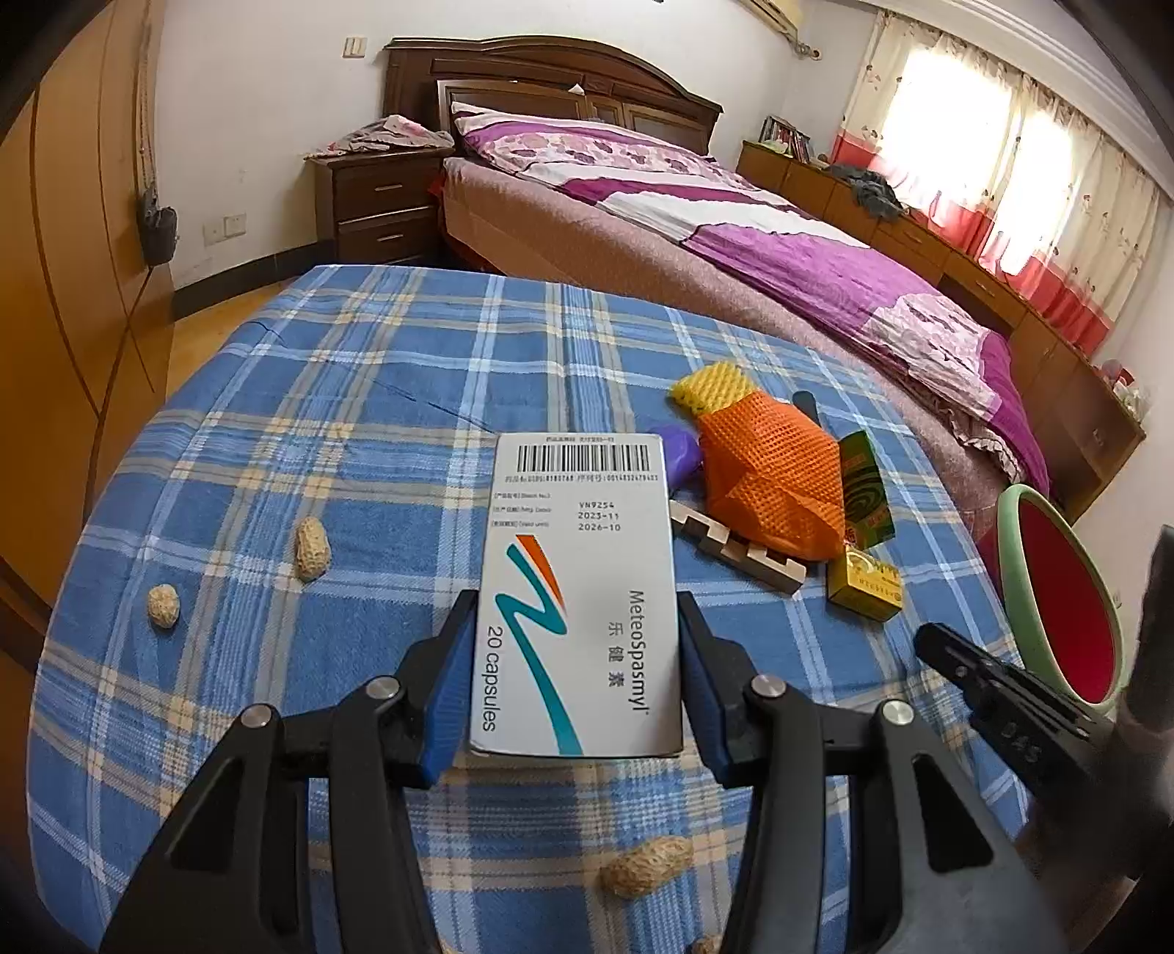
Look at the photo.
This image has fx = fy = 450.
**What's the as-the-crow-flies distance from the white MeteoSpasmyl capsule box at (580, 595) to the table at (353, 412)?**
17.7 cm or so.

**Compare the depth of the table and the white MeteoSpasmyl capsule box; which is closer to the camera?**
The white MeteoSpasmyl capsule box is closer.

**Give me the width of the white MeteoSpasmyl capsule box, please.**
4.8 cm, roughly.

